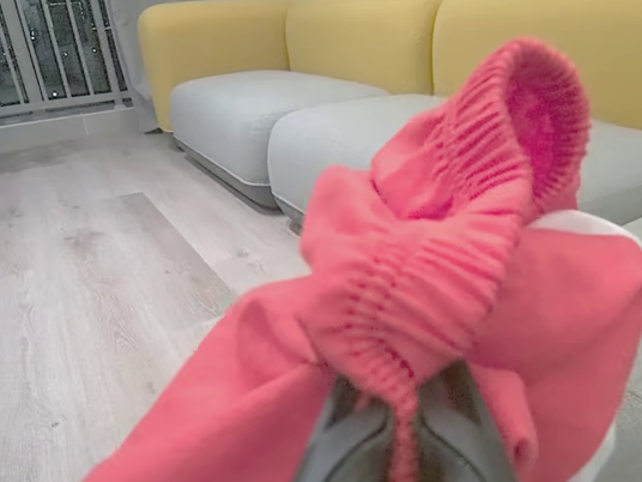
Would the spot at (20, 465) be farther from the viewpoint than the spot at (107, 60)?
No
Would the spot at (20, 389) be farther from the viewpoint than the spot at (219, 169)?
No
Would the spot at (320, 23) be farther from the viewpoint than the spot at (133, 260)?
Yes
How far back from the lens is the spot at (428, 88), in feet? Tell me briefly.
Estimated at 6.7 feet.
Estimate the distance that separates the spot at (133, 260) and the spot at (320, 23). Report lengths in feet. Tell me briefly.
Approximately 4.7 feet.
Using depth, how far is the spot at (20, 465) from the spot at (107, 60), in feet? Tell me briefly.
About 10.8 feet.
